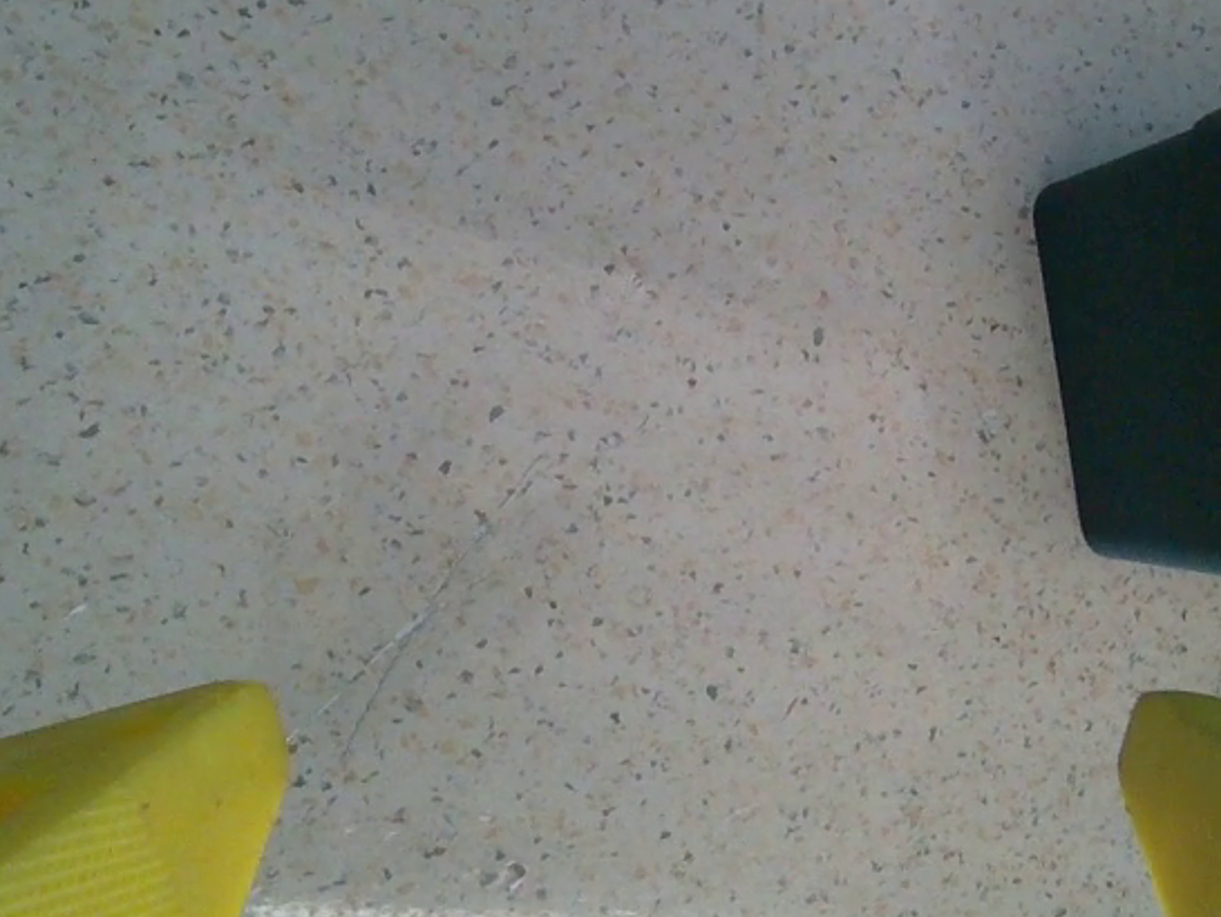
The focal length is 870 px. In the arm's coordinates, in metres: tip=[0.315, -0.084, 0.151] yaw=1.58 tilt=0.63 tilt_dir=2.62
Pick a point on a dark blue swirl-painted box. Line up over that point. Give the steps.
Dark blue swirl-painted box: pixel (1219, 265)
Where the gripper would land: (514, 575)
Offset right in the image ≈ 0.163 m
Offset up in the image ≈ 0.080 m
Image right, in the arm's axes = (cos(yaw), sin(yaw)) = (cos(1.58), sin(1.58)) = (-0.009, 1.000)
Image up, in the arm's axes = (-sin(yaw), cos(yaw)) = (-1.000, -0.009)
Move = offset right · image right + offset up · image up = 0.163 · (-0.009, 1.000) + 0.080 · (-1.000, -0.009) = (-0.081, 0.162) m
Goal = tip + move = (0.315, -0.084) + (-0.081, 0.162) = (0.234, 0.078) m
Length of the move = √((-0.081)² + 0.162²) = 0.181 m
Lined up to begin with (within 0.02 m)? 0.181 ≥ 0.02, so no
